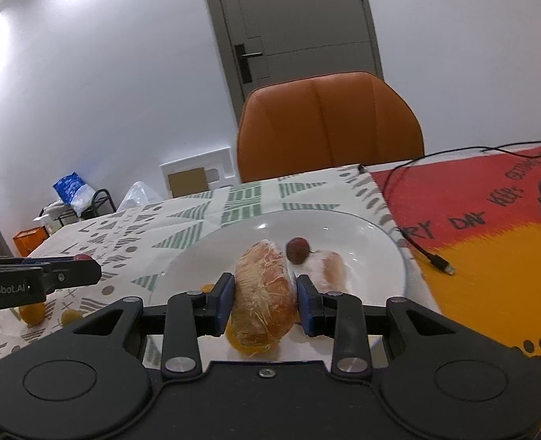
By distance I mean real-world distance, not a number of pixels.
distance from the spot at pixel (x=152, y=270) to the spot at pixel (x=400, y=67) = 144.6 cm
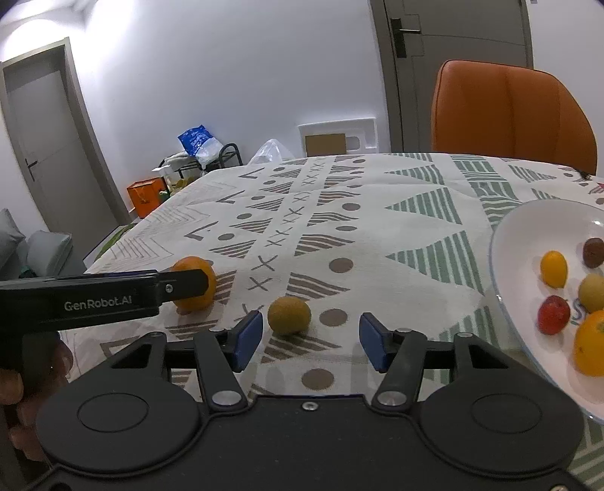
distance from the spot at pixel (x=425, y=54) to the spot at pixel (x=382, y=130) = 52.6 cm
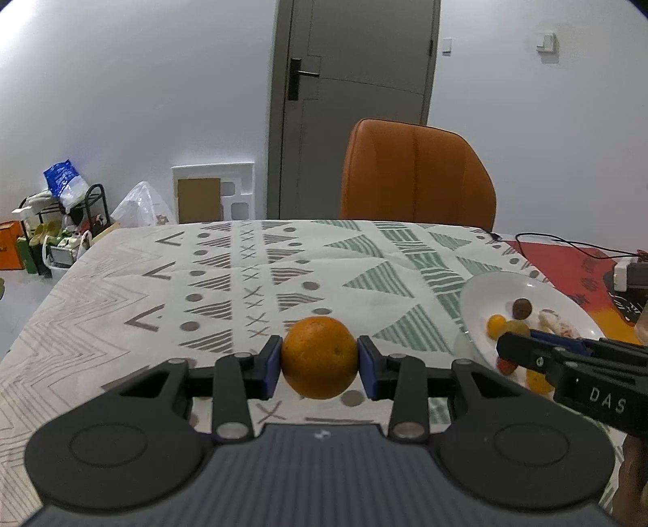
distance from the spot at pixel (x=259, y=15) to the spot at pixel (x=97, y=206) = 139.2 cm
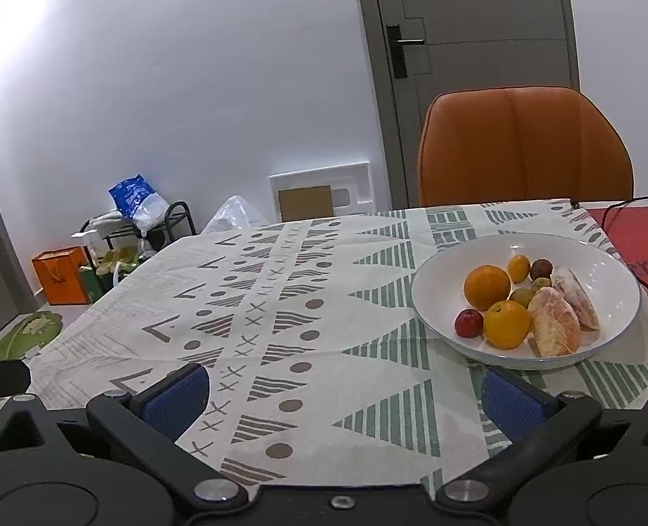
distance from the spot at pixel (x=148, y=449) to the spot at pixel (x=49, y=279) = 287.1 cm
